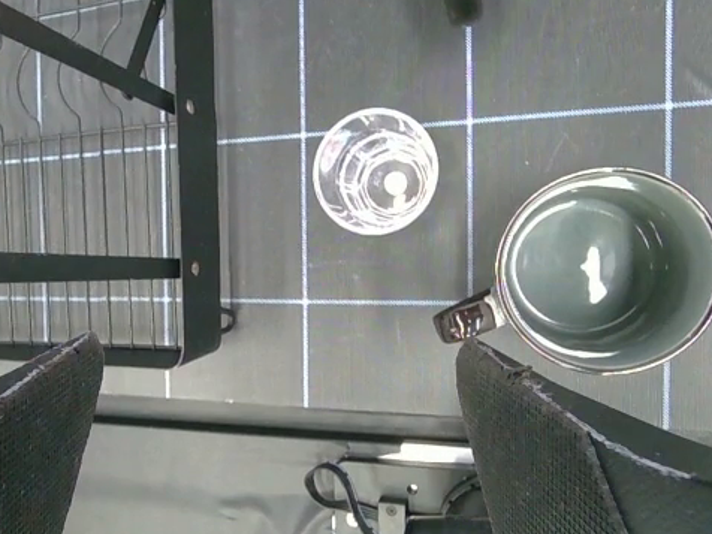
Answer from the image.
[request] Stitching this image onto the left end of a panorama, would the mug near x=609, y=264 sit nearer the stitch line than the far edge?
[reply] Yes
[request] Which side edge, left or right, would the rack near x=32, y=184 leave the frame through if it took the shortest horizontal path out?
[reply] Left
